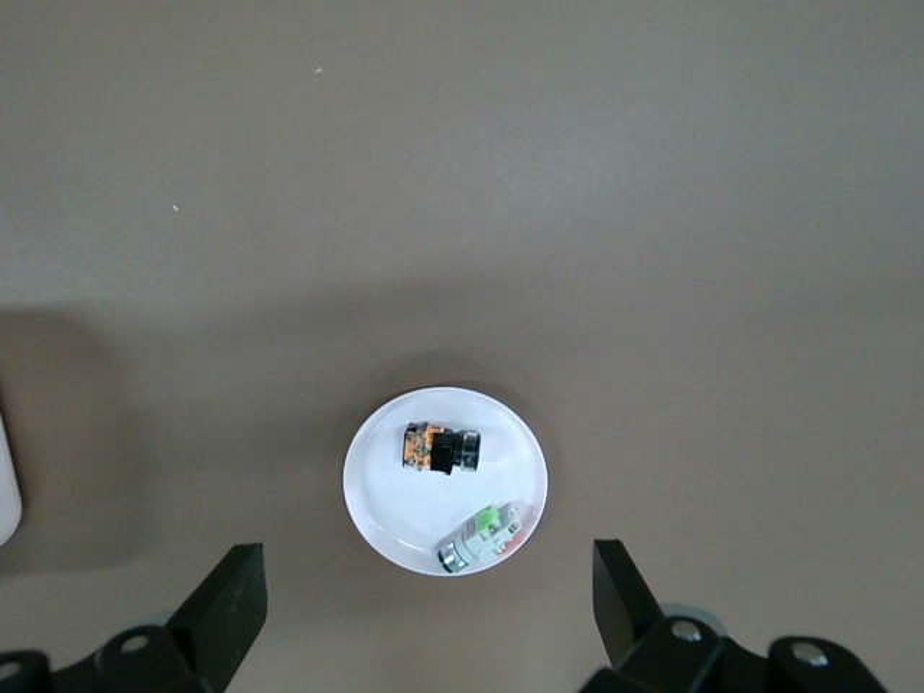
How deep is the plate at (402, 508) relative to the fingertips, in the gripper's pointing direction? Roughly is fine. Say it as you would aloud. three hundred fifty millimetres
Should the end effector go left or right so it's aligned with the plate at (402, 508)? left
